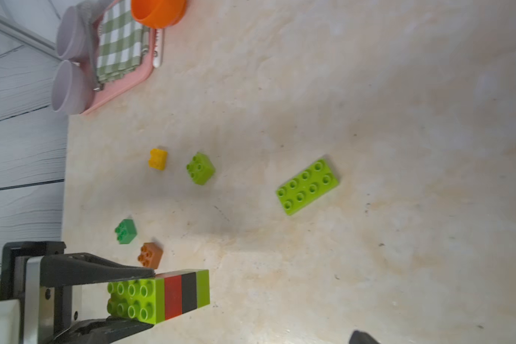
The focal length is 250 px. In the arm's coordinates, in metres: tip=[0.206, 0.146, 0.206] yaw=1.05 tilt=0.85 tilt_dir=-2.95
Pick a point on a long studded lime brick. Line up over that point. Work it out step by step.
Long studded lime brick: pixel (314, 182)
Spot straight below the gripper: (349, 274)
Gap right in the image ≈ -0.027 m
Gap up in the image ≈ 0.089 m
Image right, in the arm's axes = (cos(yaw), sin(yaw)) = (cos(1.05), sin(1.05)) = (0.498, 0.867)
Image up, in the arm's axes = (-sin(yaw), cos(yaw)) = (-0.867, 0.498)
Move = gap right × image right + gap up × image up = -0.027 × (0.498, 0.867) + 0.089 × (-0.867, 0.498) = (-0.091, 0.021) m
New position = tip + move = (0.206, 0.146) + (-0.091, 0.021) = (0.115, 0.167) m
Distance to move = √((-0.091)² + 0.021²) = 0.093 m
Lined up to begin with (within 0.02 m)? 0.093 ≥ 0.02, so no
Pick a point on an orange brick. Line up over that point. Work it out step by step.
Orange brick: pixel (150, 252)
Spot straight below the gripper: (349, 274)
Gap right in the image ≈ -0.291 m
Gap up in the image ≈ 0.009 m
Image right, in the arm's axes = (cos(yaw), sin(yaw)) = (cos(1.05), sin(1.05)) = (0.498, 0.867)
Image up, in the arm's axes = (-sin(yaw), cos(yaw)) = (-0.867, 0.498)
Move = gap right × image right + gap up × image up = -0.291 × (0.498, 0.867) + 0.009 × (-0.867, 0.498) = (-0.153, -0.248) m
New position = tip + move = (0.206, 0.146) + (-0.153, -0.248) = (0.053, -0.102) m
Distance to move = √((-0.153)² + (-0.248)²) = 0.291 m
Lined up to begin with (within 0.02 m)? 0.291 ≥ 0.02, so no
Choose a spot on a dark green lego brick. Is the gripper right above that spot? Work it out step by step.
Dark green lego brick: pixel (126, 230)
Spot straight below the gripper: (349, 274)
Gap right in the image ≈ -0.367 m
Gap up in the image ≈ 0.042 m
Image right, in the arm's axes = (cos(yaw), sin(yaw)) = (cos(1.05), sin(1.05)) = (0.498, 0.867)
Image up, in the arm's axes = (-sin(yaw), cos(yaw)) = (-0.867, 0.498)
Move = gap right × image right + gap up × image up = -0.367 × (0.498, 0.867) + 0.042 × (-0.867, 0.498) = (-0.219, -0.297) m
New position = tip + move = (0.206, 0.146) + (-0.219, -0.297) = (-0.013, -0.151) m
Distance to move = √((-0.219)² + (-0.297)²) = 0.369 m
Lined up (within 0.02 m)? 0.369 ≥ 0.02, so no
